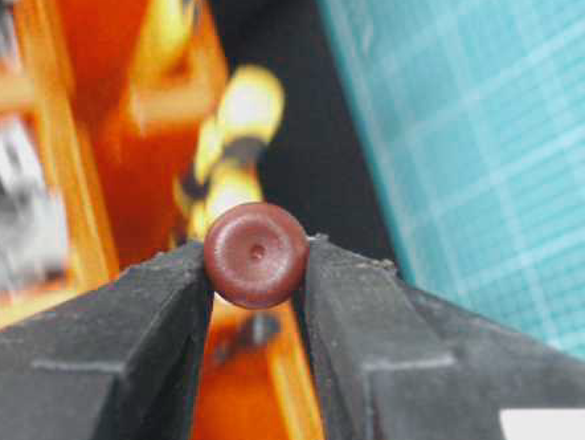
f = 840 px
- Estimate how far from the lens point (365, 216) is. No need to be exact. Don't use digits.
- fifty-nine centimetres
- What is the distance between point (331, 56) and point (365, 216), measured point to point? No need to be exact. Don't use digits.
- twelve centimetres
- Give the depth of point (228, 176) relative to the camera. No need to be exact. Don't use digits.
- forty centimetres
